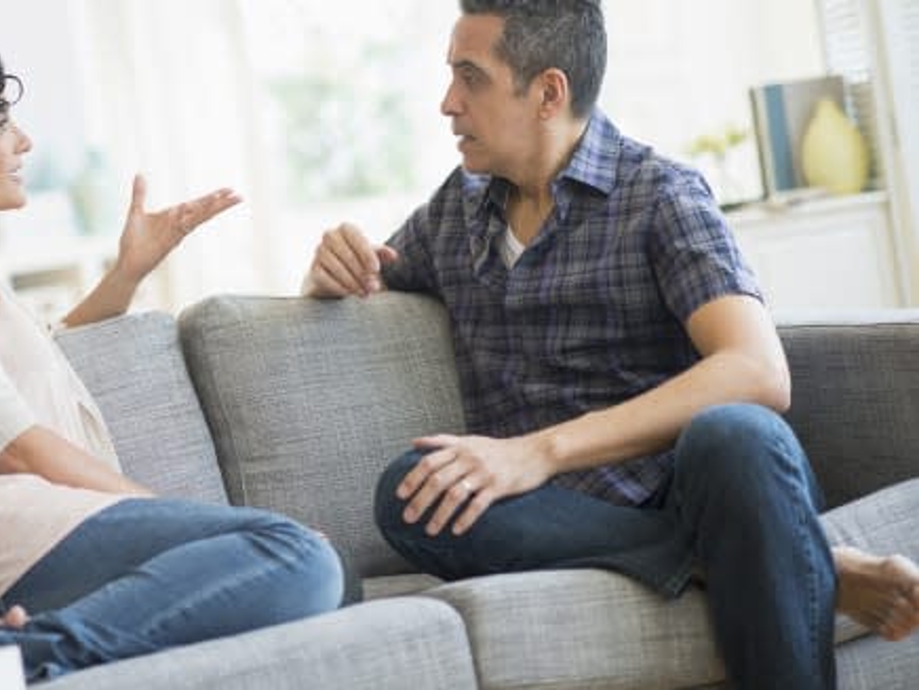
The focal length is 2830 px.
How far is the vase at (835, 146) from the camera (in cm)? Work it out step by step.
Opposite edges: (831, 98), (831, 194)
Actual size ~ 16.6 cm
Size in pixels = 194 - 98 = 96 px
Depth = focal length * actual size / size in pixels = 2830 * 16.6 / 96 = 489.4 cm
